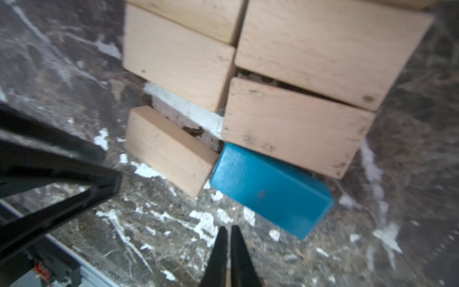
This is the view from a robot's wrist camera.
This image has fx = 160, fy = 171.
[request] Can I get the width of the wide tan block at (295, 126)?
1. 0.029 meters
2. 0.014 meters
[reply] 1
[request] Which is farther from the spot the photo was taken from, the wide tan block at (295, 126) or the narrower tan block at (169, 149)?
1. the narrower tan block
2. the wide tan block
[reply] 1
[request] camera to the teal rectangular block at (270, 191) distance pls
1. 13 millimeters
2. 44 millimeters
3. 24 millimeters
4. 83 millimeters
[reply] 4
